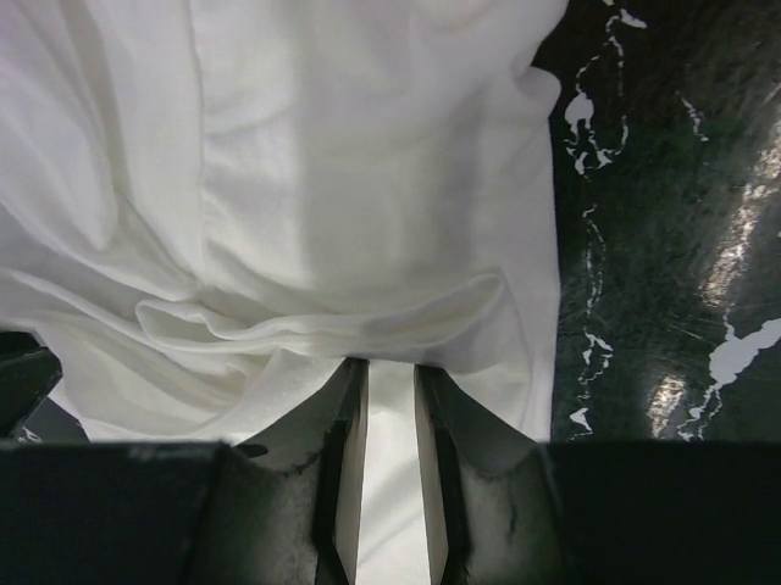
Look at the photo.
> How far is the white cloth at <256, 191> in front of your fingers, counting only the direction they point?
Estimated 1.5 centimetres.
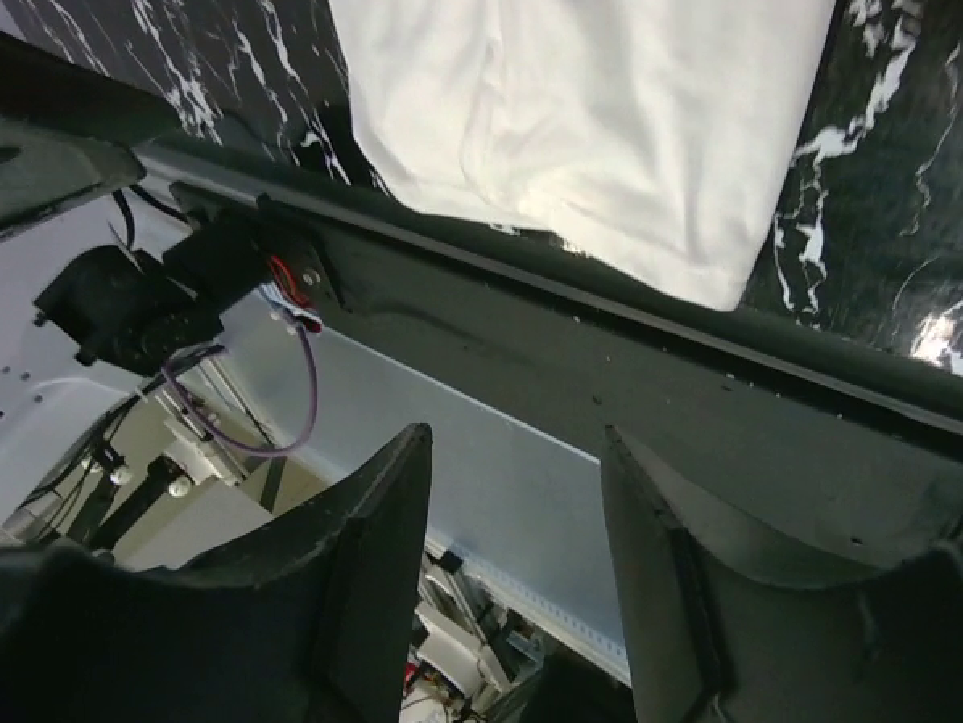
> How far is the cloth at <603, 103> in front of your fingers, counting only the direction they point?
Estimated 13.0 centimetres.
